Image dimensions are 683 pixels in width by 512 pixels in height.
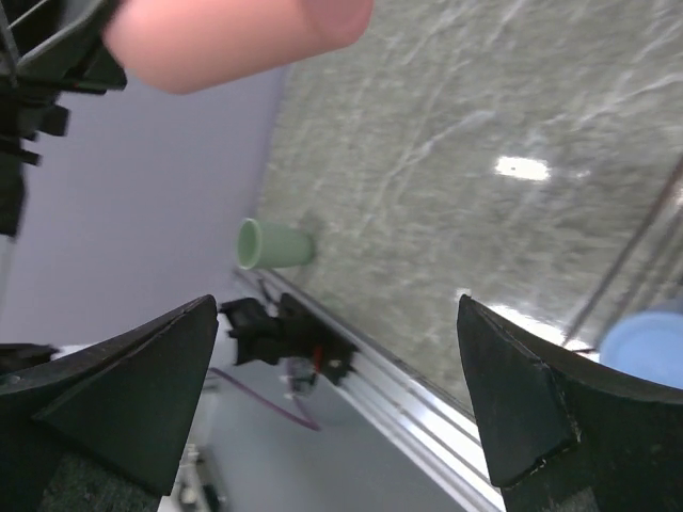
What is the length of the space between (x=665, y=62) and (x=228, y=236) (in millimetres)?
721

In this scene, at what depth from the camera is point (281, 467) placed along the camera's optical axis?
0.71 metres

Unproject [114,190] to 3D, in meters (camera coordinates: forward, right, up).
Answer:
(0.693, -0.392, 0.106)

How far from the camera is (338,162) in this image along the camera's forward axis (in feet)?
2.14

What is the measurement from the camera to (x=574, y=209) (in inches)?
15.13

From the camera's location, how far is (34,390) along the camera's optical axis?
0.220ft

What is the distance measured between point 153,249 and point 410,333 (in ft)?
1.66

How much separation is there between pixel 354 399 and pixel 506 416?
1.674 ft

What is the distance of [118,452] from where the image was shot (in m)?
0.09

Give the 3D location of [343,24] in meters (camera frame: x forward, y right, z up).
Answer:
(0.186, -0.003, 0.103)

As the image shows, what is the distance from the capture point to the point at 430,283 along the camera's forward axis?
1.652ft

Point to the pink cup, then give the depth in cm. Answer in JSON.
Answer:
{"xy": [235, 37], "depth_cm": 19.4}

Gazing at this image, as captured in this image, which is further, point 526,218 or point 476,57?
point 476,57

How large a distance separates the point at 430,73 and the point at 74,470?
0.55 meters

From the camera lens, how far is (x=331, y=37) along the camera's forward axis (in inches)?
7.28

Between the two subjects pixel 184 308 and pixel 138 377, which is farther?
pixel 184 308

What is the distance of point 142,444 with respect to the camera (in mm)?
98

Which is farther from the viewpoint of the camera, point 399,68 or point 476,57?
point 399,68
